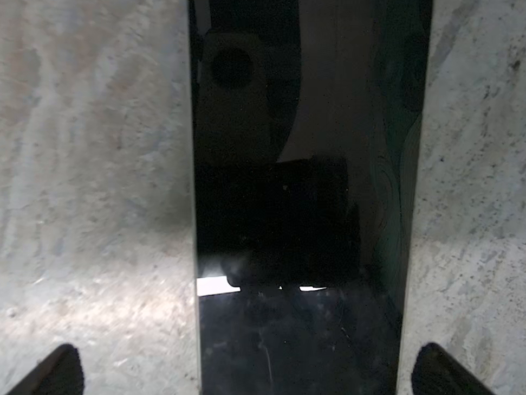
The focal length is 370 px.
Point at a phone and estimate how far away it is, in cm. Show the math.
Position in the image: (308, 29)
Edge pixels: (193, 189), (414, 189)
Size in the image = 414 − 193 = 221 px
Physical size ≈ 6.8 cm
Distance = focal length × physical size / size in the image = 370 × 6.8 / 221 = 11.4 cm
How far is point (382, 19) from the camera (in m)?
0.103
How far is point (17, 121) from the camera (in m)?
0.114
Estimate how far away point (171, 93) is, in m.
0.115
